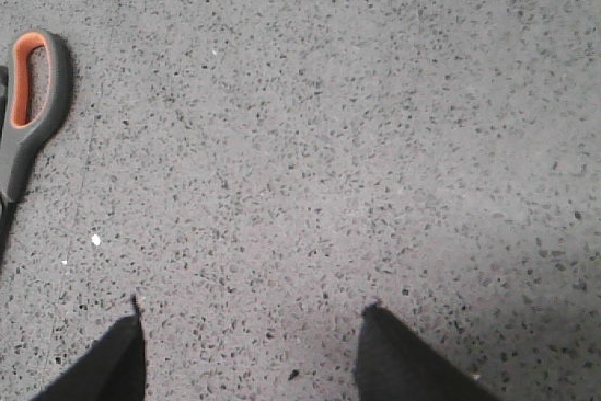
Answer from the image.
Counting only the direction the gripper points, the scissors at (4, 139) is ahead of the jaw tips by 18 centimeters.
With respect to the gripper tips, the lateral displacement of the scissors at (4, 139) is 13 centimeters to the left.
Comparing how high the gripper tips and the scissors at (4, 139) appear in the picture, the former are lower.
